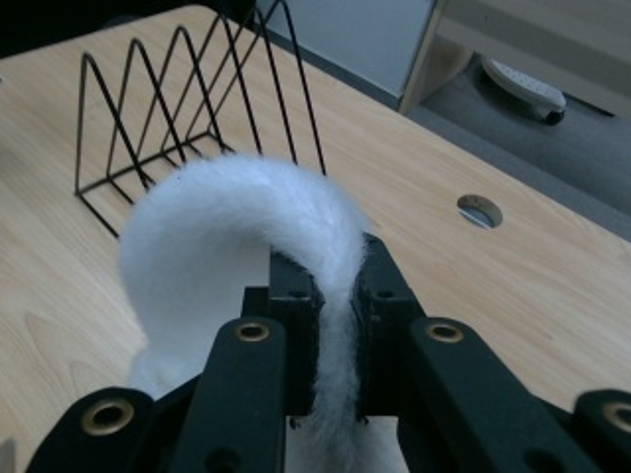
Looking at the spot at (424,308) and the spot at (484,172), what sits nearer the lens is the spot at (424,308).
As far as I can tell, the spot at (531,66) is 129.9 cm from the camera.
From the viewpoint of this photo, the spot at (326,432) is 8.5 cm away.
